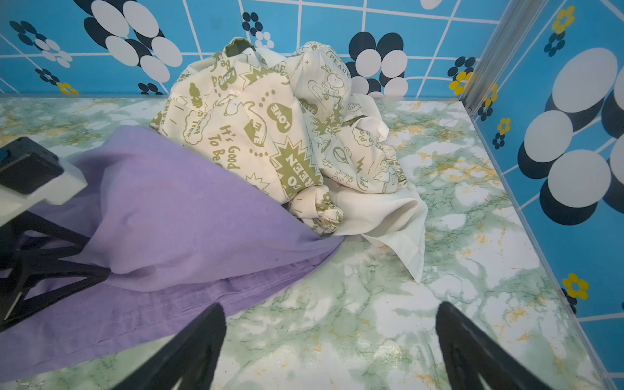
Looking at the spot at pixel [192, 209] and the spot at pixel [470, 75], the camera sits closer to the spot at pixel [192, 209].
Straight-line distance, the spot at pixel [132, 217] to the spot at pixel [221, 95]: 5.8 inches.
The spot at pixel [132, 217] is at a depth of 8.6 inches.
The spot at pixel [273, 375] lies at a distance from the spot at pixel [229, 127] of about 10.1 inches.
